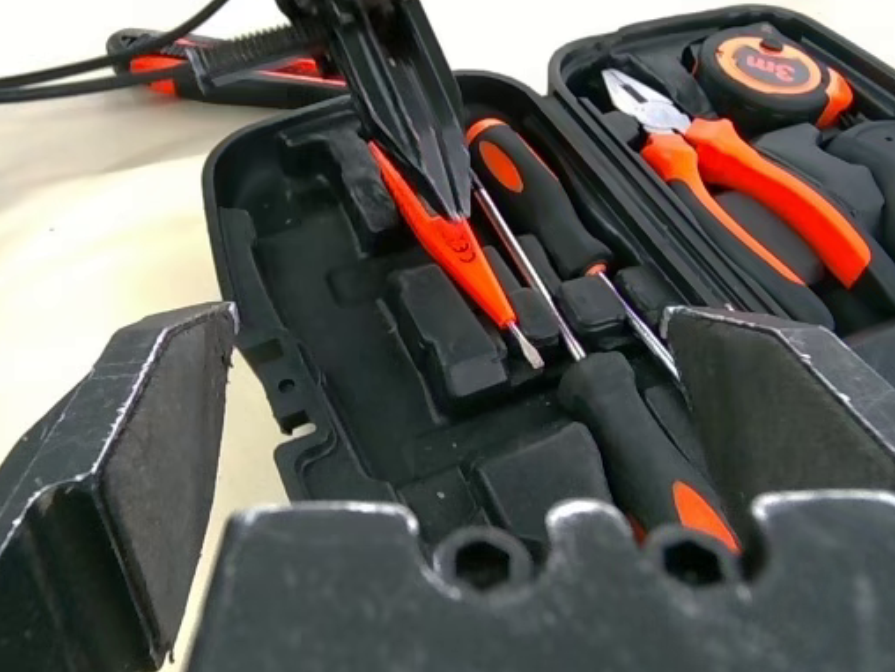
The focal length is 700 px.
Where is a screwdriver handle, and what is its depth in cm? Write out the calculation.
Location: (658, 489)
Edge pixels: (612, 487), (673, 445)
Span in pixels = √((673 − 612)² + (487 − 445)²) = 74 px
Actual span ≈ 2.1 cm
Depth = focal length × actual span / span in pixels = 700 × 2.1 / 74 = 19.9 cm
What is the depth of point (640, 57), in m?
0.311
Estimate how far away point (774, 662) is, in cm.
4.4
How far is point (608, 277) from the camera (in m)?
0.240
